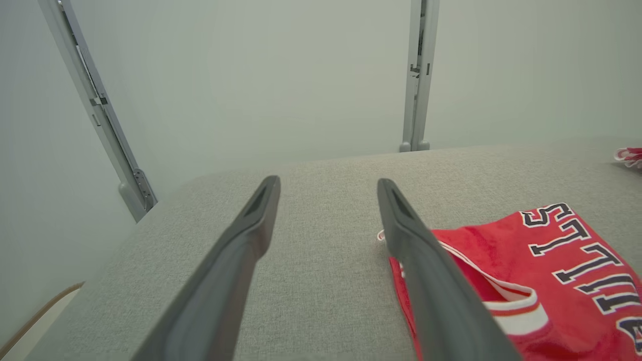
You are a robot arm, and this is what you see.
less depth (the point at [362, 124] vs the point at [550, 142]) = the point at [550, 142]
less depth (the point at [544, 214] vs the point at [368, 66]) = the point at [544, 214]
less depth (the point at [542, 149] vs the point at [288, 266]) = the point at [288, 266]
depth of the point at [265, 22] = 69.3 centimeters
